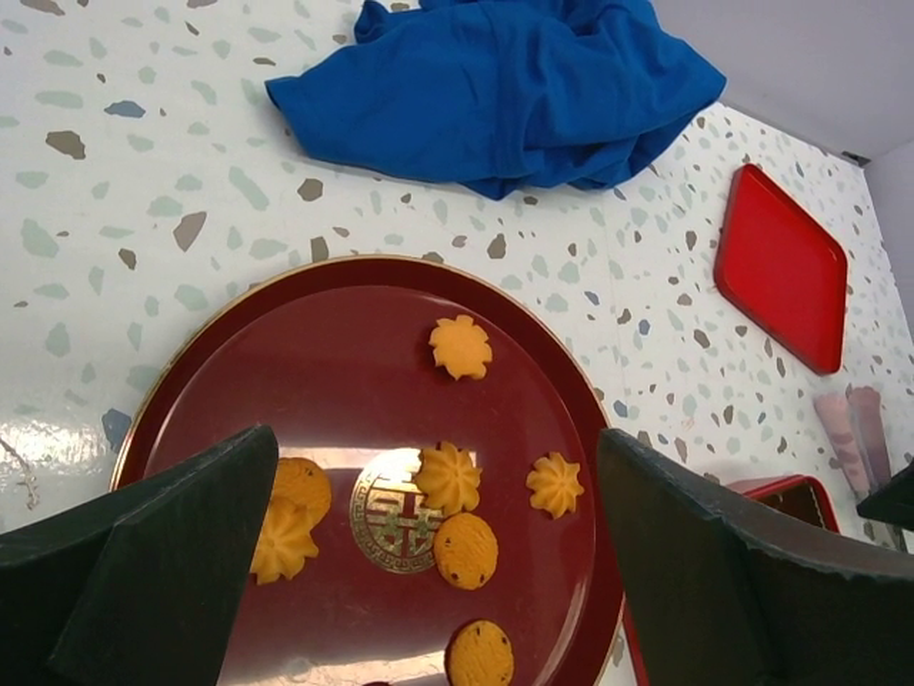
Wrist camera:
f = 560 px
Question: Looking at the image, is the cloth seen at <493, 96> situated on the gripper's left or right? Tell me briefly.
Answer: Hmm, right.

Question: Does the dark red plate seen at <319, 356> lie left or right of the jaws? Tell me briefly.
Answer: Going by the photo, left.

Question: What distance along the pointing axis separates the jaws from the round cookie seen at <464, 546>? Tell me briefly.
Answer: I'd say 2.0 inches.

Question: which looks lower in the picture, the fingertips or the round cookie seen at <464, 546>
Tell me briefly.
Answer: The round cookie seen at <464, 546> is lower in the picture.

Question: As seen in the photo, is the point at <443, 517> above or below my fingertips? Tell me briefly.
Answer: The point at <443, 517> appears below the fingertips in the photo.

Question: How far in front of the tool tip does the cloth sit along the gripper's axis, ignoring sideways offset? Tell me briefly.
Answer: 12.2 inches forward.

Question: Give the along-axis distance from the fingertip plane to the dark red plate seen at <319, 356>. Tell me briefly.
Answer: Roughly 5.3 inches.

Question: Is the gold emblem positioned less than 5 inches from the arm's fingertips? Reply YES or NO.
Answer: NO

